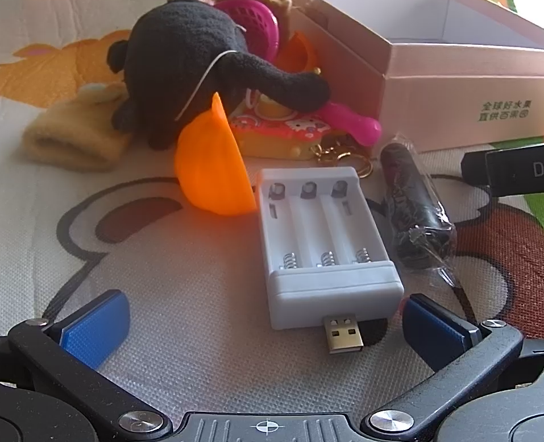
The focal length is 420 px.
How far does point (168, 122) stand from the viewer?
209 mm

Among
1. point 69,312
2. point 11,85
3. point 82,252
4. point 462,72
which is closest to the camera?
point 69,312

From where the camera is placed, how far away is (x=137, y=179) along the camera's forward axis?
0.21 metres

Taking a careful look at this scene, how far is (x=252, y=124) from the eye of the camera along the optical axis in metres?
0.22

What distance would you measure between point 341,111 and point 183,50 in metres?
0.09

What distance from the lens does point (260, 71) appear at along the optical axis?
7.93 inches

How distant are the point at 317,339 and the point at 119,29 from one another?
1.297 feet

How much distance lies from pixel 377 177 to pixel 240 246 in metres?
0.09

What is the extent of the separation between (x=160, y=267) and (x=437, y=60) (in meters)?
0.17

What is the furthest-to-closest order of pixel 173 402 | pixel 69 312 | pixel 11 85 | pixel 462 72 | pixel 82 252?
pixel 11 85 > pixel 462 72 > pixel 82 252 > pixel 69 312 > pixel 173 402

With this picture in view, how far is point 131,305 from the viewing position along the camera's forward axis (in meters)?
0.16

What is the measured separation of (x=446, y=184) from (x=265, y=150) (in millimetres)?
102

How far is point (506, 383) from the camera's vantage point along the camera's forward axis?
81 mm

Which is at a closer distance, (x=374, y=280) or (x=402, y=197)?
(x=374, y=280)

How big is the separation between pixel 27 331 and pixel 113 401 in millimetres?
33

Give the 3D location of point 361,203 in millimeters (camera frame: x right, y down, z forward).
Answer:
(40, -7, 187)

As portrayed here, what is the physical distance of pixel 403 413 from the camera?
6.4 cm

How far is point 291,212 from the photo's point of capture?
18.6 centimetres

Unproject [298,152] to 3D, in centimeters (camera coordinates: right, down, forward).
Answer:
(1.4, -3.6, 22.3)

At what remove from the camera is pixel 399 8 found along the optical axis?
372 mm

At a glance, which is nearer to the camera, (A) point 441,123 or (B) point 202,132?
(B) point 202,132

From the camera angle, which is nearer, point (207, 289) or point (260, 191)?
point (207, 289)

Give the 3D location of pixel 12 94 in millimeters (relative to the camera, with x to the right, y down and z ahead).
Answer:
(-203, -96, 277)
